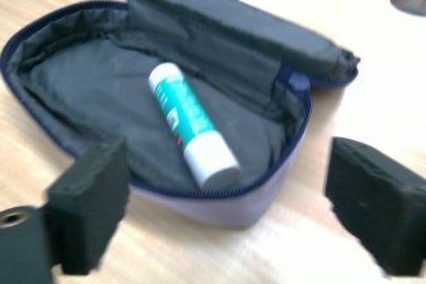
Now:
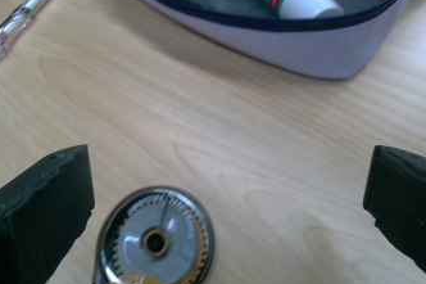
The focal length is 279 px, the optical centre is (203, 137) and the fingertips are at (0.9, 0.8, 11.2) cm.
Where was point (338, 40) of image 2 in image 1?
[231, 205]
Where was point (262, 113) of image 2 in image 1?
[164, 268]
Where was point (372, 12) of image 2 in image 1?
[258, 183]
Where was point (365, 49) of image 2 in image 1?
[259, 204]
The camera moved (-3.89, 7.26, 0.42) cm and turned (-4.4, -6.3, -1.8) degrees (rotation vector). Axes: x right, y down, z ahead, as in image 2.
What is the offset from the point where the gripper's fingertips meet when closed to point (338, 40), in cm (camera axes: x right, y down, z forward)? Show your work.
Match in image 1: (231, 205)
Lens distortion: small
With the camera's turn undone = (231, 205) rotated by (4.4, 6.3, 1.8) degrees = (260, 185)
Shift in y = 185 - 40 = 145 px
Pixels from centre = 185 - 137 = 48 px
Depth = (focal length * move down - pixels from centre * move ahead) / shift = (279 * 7.26 - 48 * 0.42) / 145 = (2025.54 - 20.16) / 145 = 2005.38 / 145 = 13.8 cm
Right of the camera = (x - centre x) * depth / focal length = (338 - 203) * 13.8 / 279 = 6.7 cm
Down from the camera = (y - centre y) * depth / focal length = (40 - 137) * 13.8 / 279 = -4.8 cm
Offset = (right, down, depth) - fingertips = (6.7, -4.8, 13.8) - (0.9, 0.8, 11.2) = (5.8, -5.6, 2.6) cm
If I closed now, would that point be between the fingertips? no
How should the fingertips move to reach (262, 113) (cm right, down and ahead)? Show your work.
Match in image 1: (164, 268)
Lens distortion: small
With the camera's turn undone = (164, 268) rotated by (4.4, 6.3, 1.8) degrees = (192, 241)
Shift in y = 241 - 113 = 128 px
Pixels from centre = 241 - 137 = 104 px
Depth = (focal length * move down - pixels from centre * move ahead) / shift = (279 * 7.26 - 104 * 0.42) / 128 = (2025.54 - 43.68) / 128 = 1981.86 / 128 = 15.5 cm
Right of the camera = (x - centre x) * depth / focal length = (262 - 203) * 15.5 / 279 = 3.3 cm
Down from the camera = (y - centre y) * depth / focal length = (113 - 137) * 15.5 / 279 = -1.3 cm
Offset = (right, down, depth) - fingertips = (3.3, -1.3, 15.5) - (0.9, 0.8, 11.2) = (2.4, -2.1, 4.3) cm
If I closed now, would that point be between the fingertips? no
